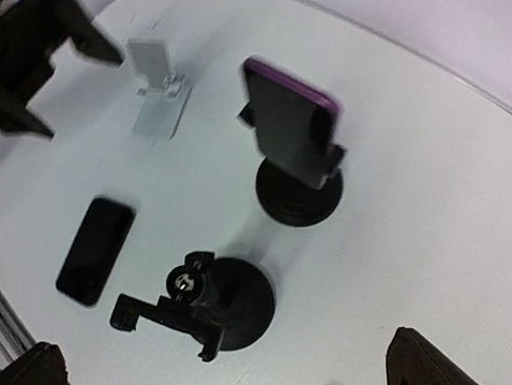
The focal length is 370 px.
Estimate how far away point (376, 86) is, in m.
0.50
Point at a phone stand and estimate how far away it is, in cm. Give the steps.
Pixel: (167, 90)
Edges: (158, 40), (163, 140)
Size in the image = √((163 - 158)² + (140 - 40)²) = 100 px
True size ≈ 14.2 cm
Distance = focal length × true size / size in the image = 370 × 14.2 / 100 = 52.5 cm
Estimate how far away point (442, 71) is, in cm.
49.2
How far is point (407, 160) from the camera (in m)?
0.45
